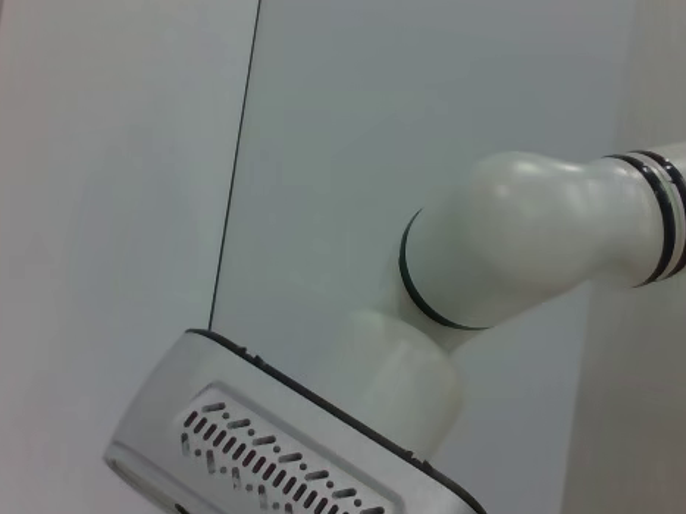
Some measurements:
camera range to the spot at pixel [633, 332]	126 centimeters
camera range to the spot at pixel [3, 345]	63 centimeters
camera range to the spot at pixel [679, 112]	130 centimeters
